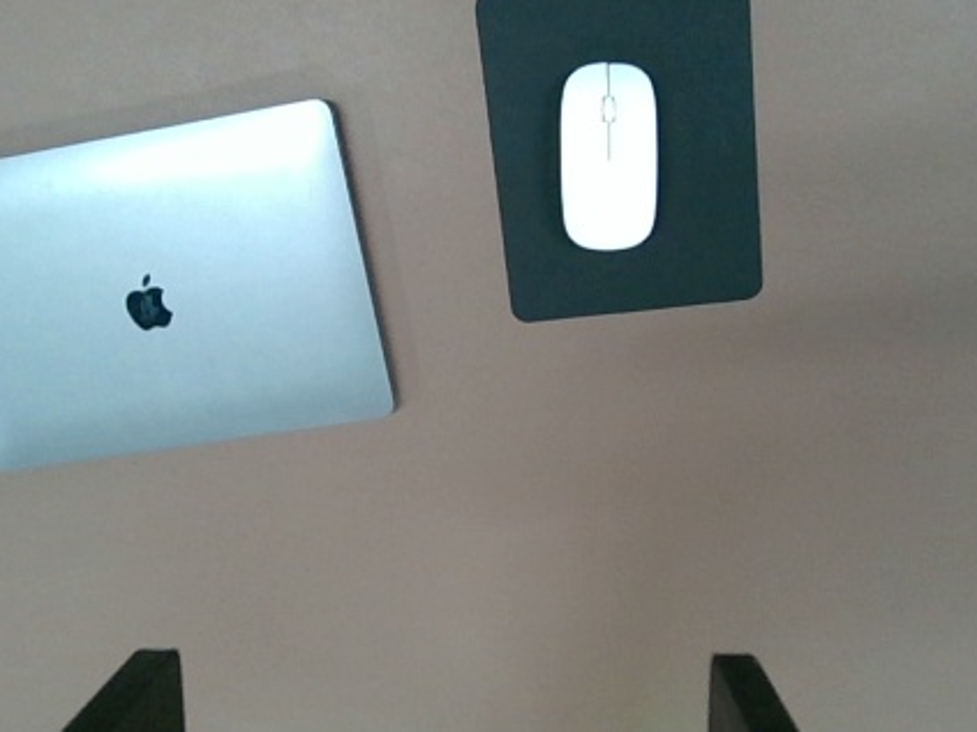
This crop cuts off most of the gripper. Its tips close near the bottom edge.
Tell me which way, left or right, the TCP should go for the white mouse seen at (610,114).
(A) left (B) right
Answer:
B
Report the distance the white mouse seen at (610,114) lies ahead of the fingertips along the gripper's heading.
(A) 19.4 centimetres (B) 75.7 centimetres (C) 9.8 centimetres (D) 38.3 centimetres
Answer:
D
